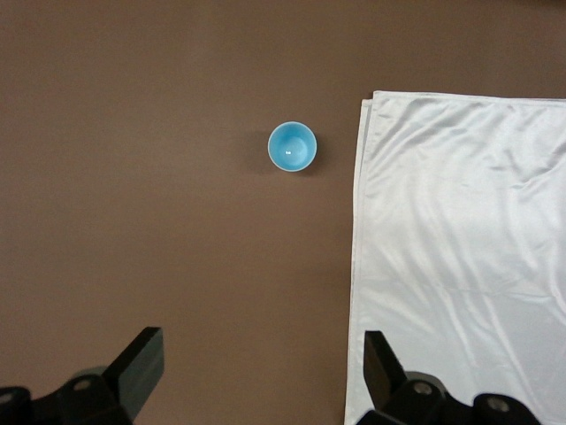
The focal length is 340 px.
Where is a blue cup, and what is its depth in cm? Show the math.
Position in the image: (292, 145)
Opposite edges: (292, 121), (292, 171)
Span in the image = 171 - 121 = 50 px
True span ≈ 8.6 cm
Distance = focal length * true span / span in the image = 340 * 8.6 / 50 = 58.5 cm
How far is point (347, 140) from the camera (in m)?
0.62
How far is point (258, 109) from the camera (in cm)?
61.9
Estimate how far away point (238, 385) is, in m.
0.67
